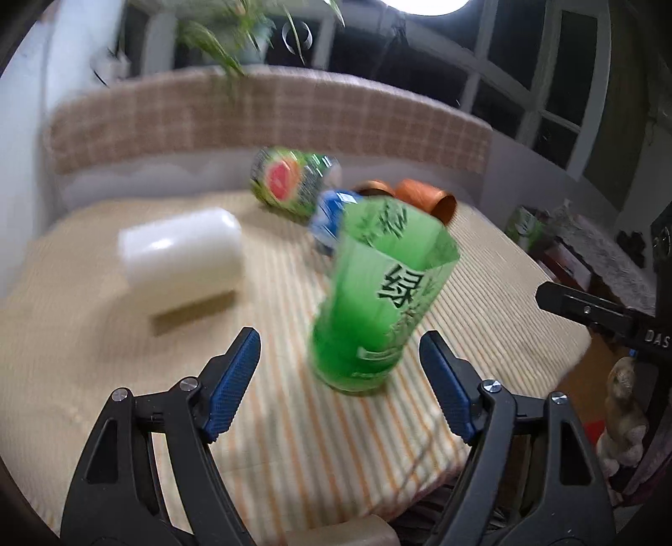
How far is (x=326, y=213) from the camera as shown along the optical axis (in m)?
0.261

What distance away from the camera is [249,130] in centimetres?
35.3

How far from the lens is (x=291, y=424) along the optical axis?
0.145m

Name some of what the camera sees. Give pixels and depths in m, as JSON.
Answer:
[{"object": "striped tablecloth", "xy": [294, 441], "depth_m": 0.136}, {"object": "green cut-bottle cup", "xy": [378, 294], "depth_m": 0.111}, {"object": "grapefruit-label cup", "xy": [290, 185], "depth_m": 0.294}, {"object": "white cup", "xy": [181, 261], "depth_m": 0.161}]

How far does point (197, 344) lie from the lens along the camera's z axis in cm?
17.3

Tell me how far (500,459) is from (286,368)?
0.526ft

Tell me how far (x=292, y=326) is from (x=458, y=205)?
466 mm

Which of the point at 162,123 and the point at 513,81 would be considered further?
the point at 513,81

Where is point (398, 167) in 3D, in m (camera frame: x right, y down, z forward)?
(0.123, -0.199, 0.486)

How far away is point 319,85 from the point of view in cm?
33.6

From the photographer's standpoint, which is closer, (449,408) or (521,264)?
(449,408)

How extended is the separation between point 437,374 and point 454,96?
1609mm

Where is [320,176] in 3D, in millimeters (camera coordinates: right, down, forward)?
(-19, -103, 286)

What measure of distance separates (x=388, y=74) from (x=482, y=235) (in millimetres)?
1056

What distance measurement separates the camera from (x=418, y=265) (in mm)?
147

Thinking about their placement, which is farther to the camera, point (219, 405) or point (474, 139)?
point (474, 139)

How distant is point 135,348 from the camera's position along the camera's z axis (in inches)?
6.00

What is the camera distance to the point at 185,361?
0.525ft
